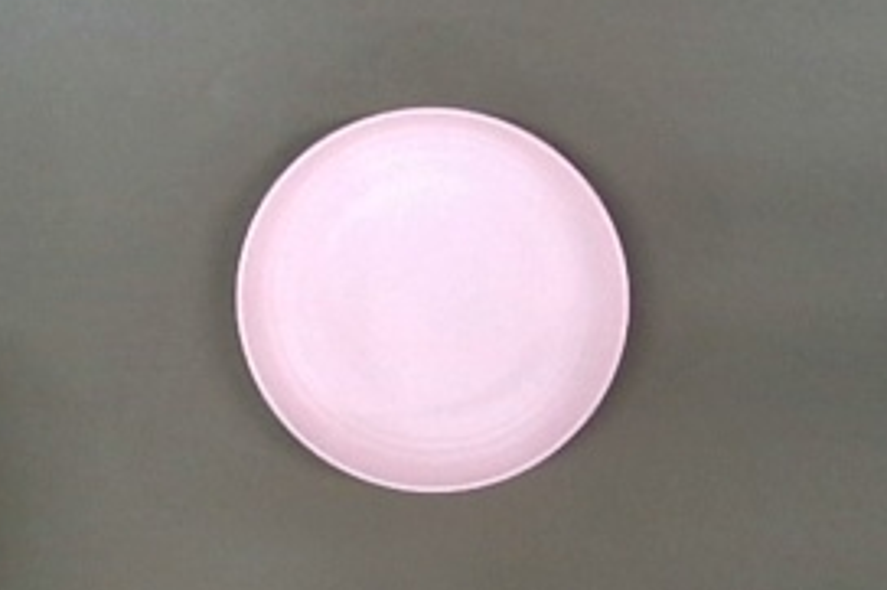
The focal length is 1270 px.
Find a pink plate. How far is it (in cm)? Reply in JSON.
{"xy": [435, 268], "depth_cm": 66.3}
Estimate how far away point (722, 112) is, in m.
0.66
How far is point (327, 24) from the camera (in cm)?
65.4
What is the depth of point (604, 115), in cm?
66.2
